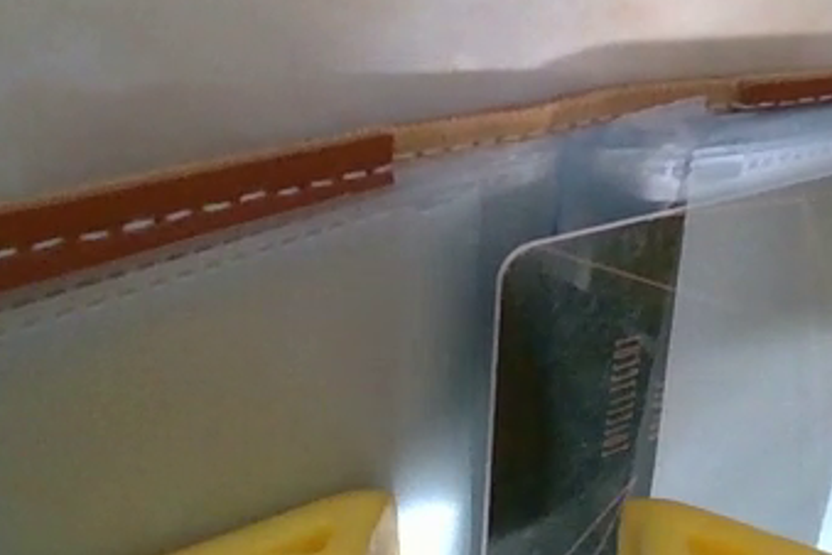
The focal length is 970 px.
> Relative to the brown leather card holder at <79, 236>, is steering to the left a move toward or away from it?
Toward
> Relative to the brown leather card holder at <79, 236>, is steering to the left a move away from or toward it?
Toward
